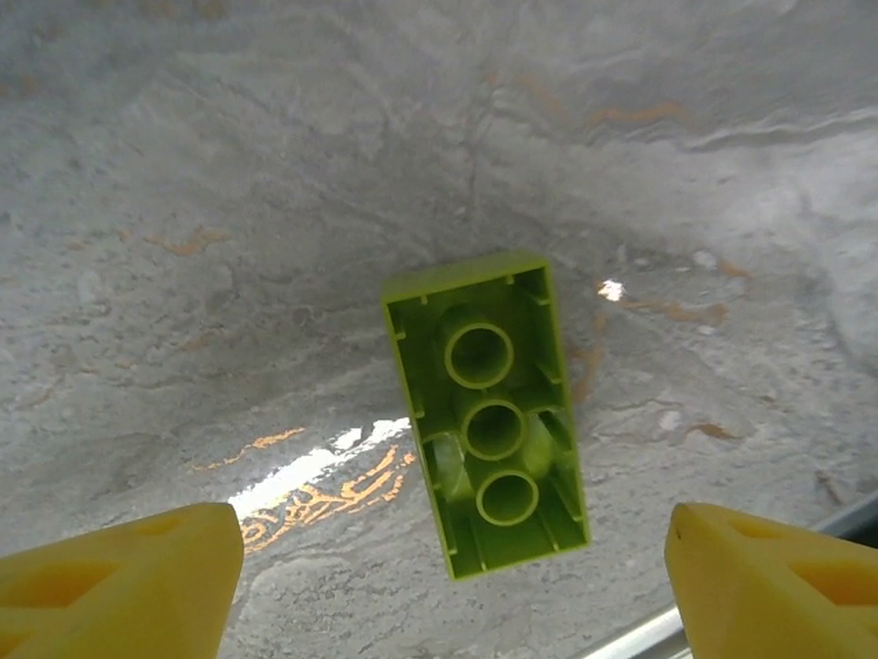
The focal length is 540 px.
The straight-line distance between the gripper tips and the lime green lego at (487, 411) is 2.9 centimetres.
